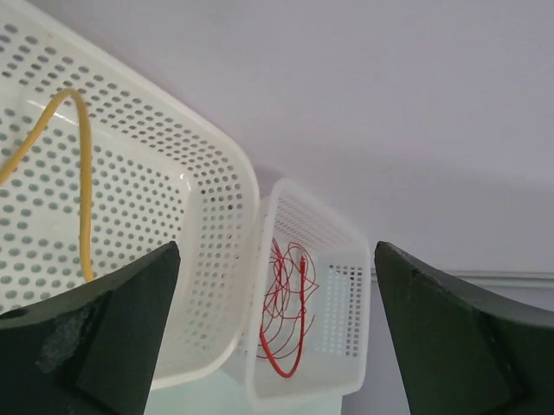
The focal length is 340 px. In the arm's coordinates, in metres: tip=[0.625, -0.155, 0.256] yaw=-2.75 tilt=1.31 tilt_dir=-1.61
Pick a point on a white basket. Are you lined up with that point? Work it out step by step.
White basket: pixel (174, 179)
Going straight down, the gripper lands at: (39, 262)
Error right in the image ≈ 0.127 m
Error up in the image ≈ 0.099 m
Image right, in the arm's axes = (cos(yaw), sin(yaw)) = (cos(-2.75), sin(-2.75)) = (-0.924, -0.382)
Image up, in the arm's axes = (-sin(yaw), cos(yaw)) = (0.382, -0.924)
Move = error right × image right + error up × image up = 0.127 × (-0.924, -0.382) + 0.099 × (0.382, -0.924) = (-0.080, -0.140) m
Goal = tip + move = (0.625, -0.155) + (-0.080, -0.140) = (0.545, -0.295) m
Length of the move = √((-0.080)² + (-0.140)²) = 0.161 m
Lined up (within 0.02 m)? 0.161 ≥ 0.02, so no
